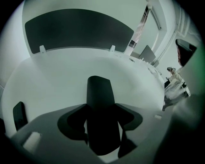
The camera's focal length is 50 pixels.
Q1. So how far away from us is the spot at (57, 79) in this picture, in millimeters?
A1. Approx. 126 mm.

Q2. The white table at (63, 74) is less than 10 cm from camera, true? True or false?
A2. False.

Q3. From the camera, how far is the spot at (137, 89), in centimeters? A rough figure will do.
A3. Approx. 20 cm.

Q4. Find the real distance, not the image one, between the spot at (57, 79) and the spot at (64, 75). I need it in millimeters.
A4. Approx. 26 mm.

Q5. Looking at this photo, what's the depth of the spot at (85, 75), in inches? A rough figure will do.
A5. Approx. 6 in.

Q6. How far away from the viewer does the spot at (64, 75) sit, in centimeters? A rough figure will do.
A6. Approx. 14 cm.

